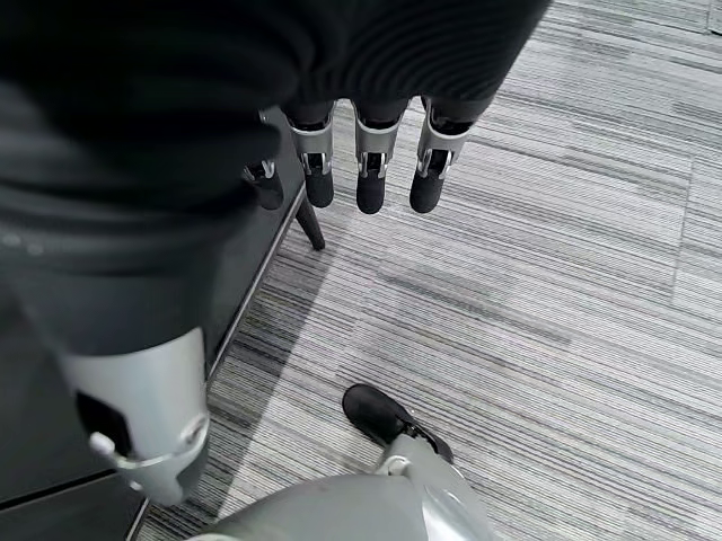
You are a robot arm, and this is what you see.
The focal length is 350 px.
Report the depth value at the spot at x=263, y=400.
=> approx. 57.1 cm
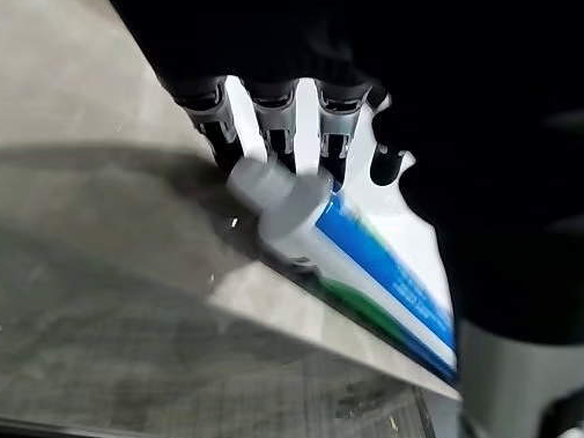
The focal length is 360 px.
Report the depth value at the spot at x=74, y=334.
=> approx. 16.5 cm
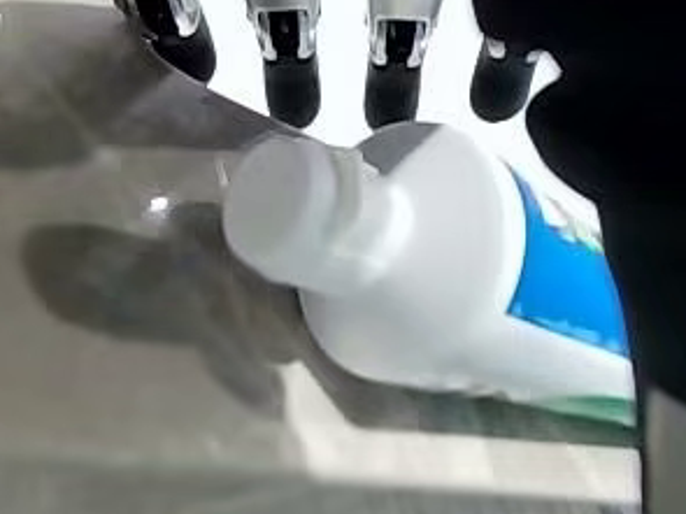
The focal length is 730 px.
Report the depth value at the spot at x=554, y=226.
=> approx. 16.7 cm
